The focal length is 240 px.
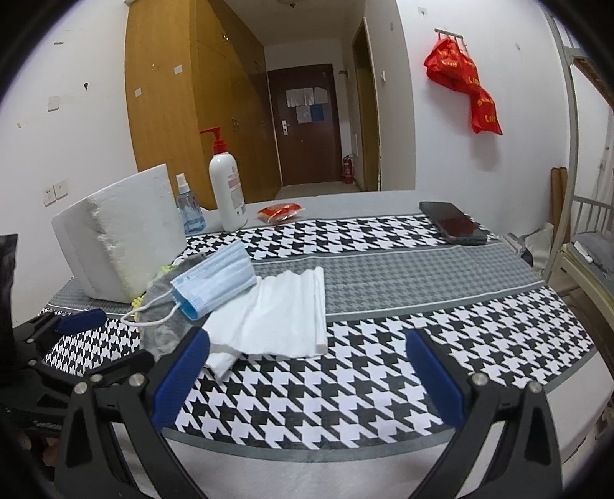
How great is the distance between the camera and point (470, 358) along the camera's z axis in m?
0.14

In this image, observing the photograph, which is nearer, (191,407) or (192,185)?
(191,407)

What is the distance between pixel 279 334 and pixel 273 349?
0.62 inches

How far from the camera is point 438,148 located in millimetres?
1068

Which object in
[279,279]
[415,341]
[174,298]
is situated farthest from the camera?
[279,279]

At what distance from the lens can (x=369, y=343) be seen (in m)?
0.18

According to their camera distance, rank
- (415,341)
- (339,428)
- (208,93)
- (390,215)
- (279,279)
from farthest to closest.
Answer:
(208,93), (390,215), (279,279), (339,428), (415,341)

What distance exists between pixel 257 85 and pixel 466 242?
3.24 m

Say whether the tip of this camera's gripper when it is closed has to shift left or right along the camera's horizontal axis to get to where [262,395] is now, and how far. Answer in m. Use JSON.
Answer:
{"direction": "left", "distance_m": 0.034}

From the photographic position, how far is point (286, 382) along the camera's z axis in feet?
0.52

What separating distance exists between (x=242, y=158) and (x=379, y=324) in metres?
2.15

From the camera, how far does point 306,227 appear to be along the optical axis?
15.53 inches

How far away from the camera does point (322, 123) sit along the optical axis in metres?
3.27

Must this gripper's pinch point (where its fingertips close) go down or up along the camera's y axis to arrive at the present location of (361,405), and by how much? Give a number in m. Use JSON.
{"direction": "down", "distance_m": 0.062}

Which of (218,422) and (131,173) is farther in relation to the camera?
(131,173)

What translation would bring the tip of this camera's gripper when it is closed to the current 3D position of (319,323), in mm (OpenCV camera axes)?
(9, 18, 70)

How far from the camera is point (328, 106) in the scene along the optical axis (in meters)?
3.10

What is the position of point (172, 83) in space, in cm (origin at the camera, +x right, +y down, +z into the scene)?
(-86.1, -113.4, 98.6)

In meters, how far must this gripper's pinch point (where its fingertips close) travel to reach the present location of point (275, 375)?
0.07

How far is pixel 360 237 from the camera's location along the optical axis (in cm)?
34.5

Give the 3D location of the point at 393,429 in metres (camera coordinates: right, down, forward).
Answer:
(0.056, 0.108, 0.115)

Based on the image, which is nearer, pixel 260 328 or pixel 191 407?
pixel 191 407

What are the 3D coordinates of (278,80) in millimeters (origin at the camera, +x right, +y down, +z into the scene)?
(-452, -2856, 2890)

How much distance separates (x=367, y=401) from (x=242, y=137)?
2337mm

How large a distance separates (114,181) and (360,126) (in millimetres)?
2566

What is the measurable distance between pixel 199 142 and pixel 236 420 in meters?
1.52

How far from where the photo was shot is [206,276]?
20.3 cm
